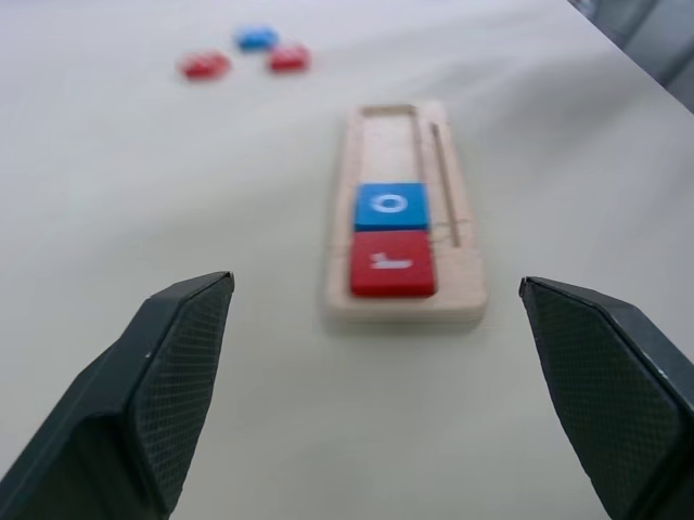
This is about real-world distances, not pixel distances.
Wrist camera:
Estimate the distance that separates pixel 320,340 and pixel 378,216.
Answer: 55mm.
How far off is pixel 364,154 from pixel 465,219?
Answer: 70mm.
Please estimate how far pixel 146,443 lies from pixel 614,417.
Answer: 73mm.
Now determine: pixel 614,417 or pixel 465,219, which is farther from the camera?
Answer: Pixel 465,219.
